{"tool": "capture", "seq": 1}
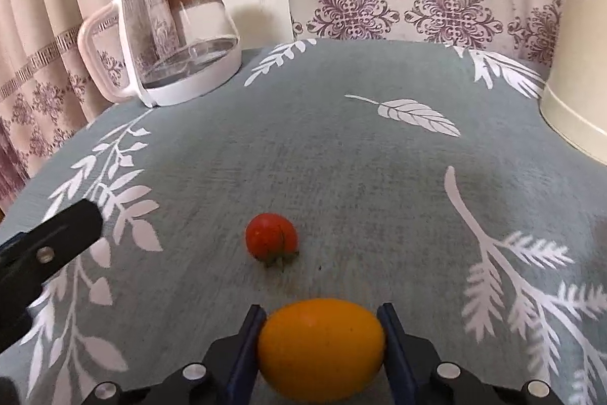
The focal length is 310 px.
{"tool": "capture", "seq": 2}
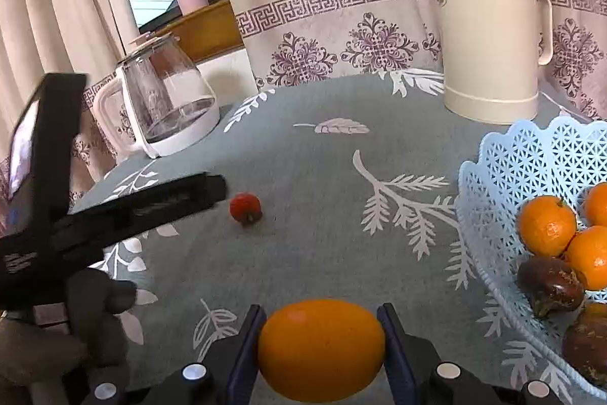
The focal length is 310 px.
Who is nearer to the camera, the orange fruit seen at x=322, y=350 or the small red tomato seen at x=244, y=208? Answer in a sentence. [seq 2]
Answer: Of the orange fruit seen at x=322, y=350 and the small red tomato seen at x=244, y=208, the camera is closer to the orange fruit.
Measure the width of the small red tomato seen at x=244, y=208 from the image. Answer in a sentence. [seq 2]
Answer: From the image, the width of the small red tomato seen at x=244, y=208 is estimated at 28 mm.
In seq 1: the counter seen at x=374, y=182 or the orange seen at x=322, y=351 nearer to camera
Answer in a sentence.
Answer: The counter seen at x=374, y=182 and the orange seen at x=322, y=351 differ in depth, and the closer of them is the orange.
